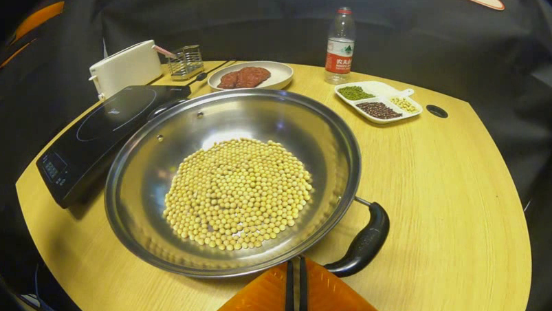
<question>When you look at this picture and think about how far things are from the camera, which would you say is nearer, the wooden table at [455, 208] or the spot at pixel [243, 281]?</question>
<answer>the spot at pixel [243, 281]</answer>
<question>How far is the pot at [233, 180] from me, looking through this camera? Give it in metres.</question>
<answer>0.254 metres</answer>
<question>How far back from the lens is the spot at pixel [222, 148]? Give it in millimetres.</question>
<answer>296 millimetres</answer>
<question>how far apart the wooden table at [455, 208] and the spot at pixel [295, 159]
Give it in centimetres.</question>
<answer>22.8 centimetres</answer>
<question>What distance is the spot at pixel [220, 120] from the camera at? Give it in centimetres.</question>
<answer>30.8 centimetres</answer>
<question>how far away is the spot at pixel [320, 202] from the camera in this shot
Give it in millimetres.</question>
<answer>209 millimetres</answer>
